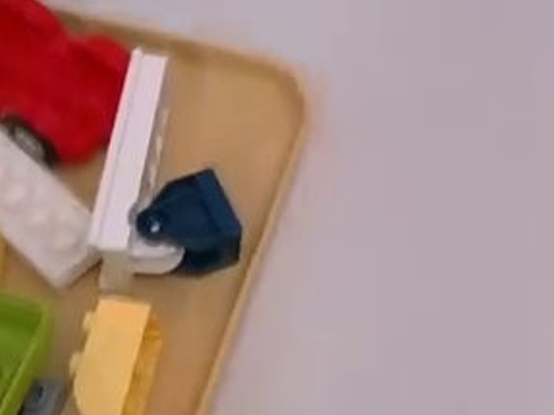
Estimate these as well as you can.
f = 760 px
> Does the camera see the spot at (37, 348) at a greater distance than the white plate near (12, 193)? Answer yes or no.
No
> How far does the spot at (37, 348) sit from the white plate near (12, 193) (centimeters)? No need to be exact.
9 centimeters
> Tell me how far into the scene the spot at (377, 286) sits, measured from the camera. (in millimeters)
325 millimeters
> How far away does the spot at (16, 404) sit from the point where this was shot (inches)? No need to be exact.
10 inches
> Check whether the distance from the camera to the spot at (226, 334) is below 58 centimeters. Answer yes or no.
Yes
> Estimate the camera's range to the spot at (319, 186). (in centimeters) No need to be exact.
35 centimeters
